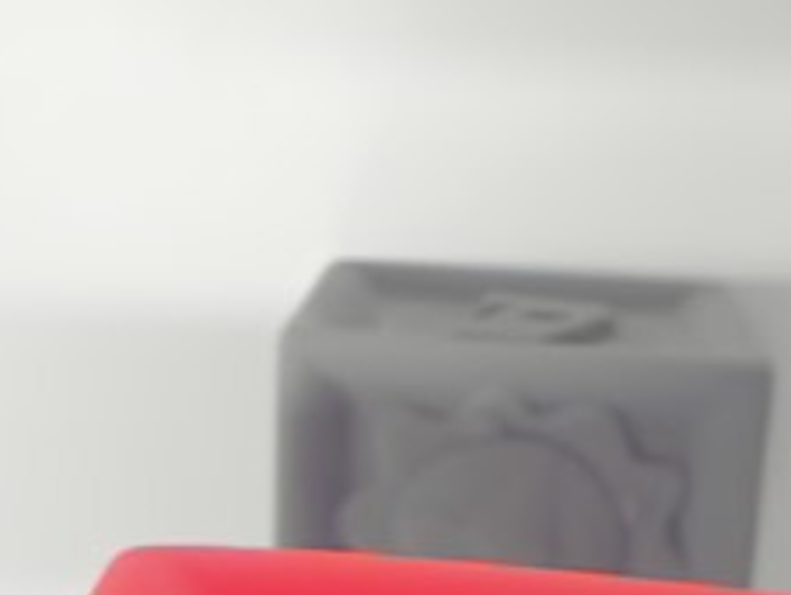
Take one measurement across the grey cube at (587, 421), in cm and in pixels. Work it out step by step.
Real span: about 5.3 cm
Edge pixels: (280, 395), (761, 437)
Apparent span = sqrt((761 - 280)^2 + (437 - 395)^2) = 483 px
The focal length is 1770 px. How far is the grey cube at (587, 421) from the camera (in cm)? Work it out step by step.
Depth = focal length * real span / apparent span = 1770 * 5.3 / 483 = 19.4 cm
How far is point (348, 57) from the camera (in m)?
0.230
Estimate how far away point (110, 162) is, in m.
0.234
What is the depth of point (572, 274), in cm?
23.8
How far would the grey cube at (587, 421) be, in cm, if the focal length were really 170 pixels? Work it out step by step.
Depth = focal length * real span / apparent span = 170 * 5.3 / 483 = 1.9 cm
